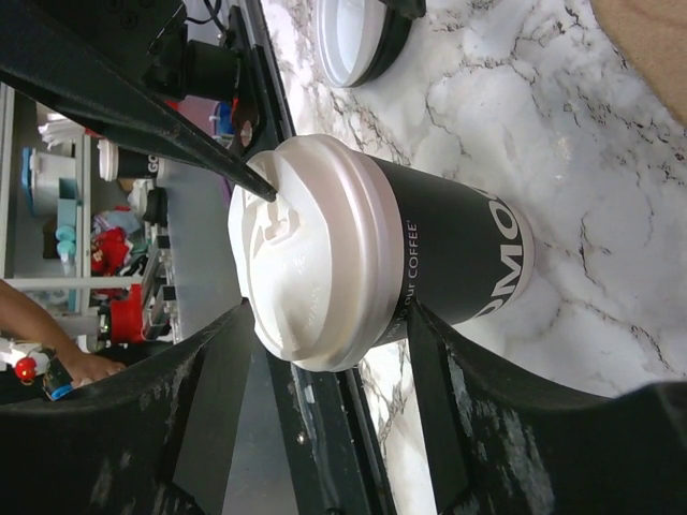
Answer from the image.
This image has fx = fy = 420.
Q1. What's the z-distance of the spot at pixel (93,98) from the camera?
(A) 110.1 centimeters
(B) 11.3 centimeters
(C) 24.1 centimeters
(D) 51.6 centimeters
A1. B

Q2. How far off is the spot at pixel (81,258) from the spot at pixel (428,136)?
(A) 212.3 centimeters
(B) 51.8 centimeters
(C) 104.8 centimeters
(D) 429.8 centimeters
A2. A

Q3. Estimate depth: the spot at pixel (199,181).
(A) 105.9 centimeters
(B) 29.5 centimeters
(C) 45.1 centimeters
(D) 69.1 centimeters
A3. D

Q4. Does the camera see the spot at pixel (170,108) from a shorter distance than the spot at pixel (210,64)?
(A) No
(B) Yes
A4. B

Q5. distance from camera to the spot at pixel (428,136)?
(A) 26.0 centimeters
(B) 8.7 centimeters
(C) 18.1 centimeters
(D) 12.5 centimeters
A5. A

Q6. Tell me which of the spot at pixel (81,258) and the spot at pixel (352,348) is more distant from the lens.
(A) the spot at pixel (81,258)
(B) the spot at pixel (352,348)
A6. A

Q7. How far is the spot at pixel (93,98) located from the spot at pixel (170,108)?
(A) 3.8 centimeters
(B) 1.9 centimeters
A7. B

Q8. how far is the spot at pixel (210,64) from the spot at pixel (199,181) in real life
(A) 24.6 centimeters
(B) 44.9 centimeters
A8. A

